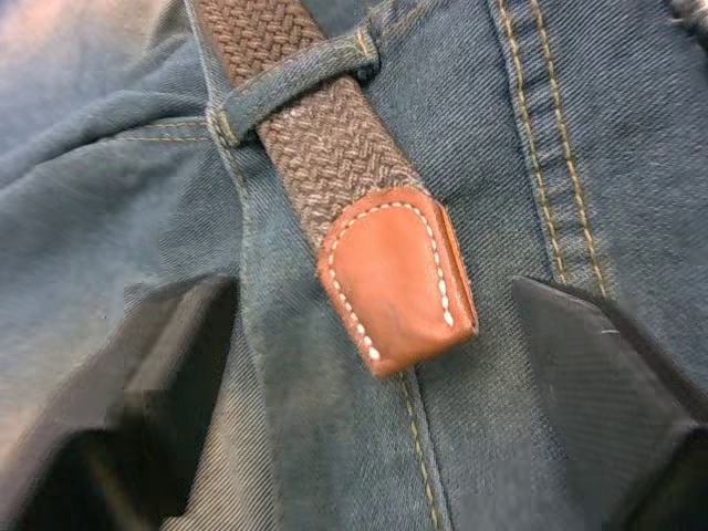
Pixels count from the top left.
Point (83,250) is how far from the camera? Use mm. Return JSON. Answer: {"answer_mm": 147}
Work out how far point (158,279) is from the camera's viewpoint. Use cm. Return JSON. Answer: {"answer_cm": 13}
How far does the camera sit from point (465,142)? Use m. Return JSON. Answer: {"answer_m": 0.10}
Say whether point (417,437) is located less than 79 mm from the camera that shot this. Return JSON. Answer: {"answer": false}
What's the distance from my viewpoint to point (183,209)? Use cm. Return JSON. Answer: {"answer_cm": 13}
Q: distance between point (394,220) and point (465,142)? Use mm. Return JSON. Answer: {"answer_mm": 28}
